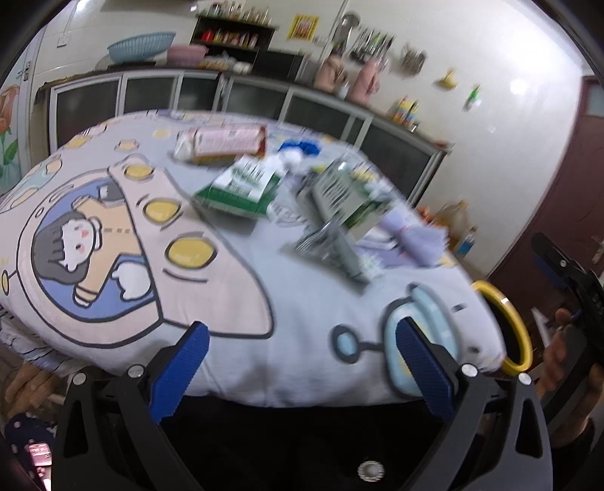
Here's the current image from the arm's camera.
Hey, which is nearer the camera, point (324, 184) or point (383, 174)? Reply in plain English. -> That's point (324, 184).
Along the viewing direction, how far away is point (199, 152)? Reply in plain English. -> Maybe 12.2in.
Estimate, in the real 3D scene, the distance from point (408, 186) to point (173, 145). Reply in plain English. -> Just about 54.1in.
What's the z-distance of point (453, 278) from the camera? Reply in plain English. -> Depth: 11.7in.
